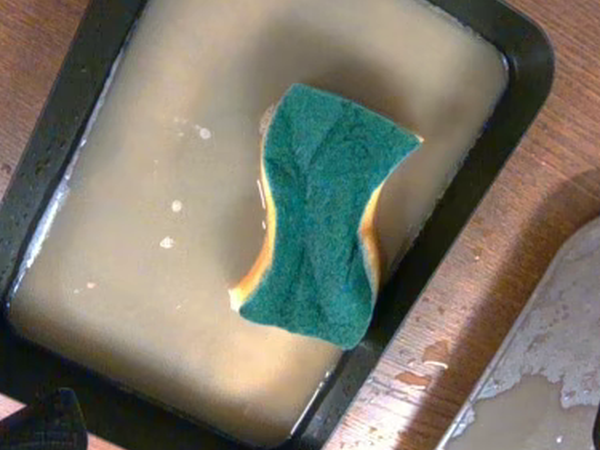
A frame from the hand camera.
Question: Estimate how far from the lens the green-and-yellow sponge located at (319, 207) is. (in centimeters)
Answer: I'd estimate 24.5 centimeters.

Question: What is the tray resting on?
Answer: A brown wooden surface

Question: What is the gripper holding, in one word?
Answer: Nothing

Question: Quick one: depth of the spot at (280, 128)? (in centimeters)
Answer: It's roughly 23.8 centimeters from the lens.

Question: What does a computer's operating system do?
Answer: It manages the computer's hardware and lets other programs run.

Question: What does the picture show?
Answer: A green and yellow sponge sits in a dark tray of cloudy liquid on a wooden surface, with part of a wet grey object at the right.

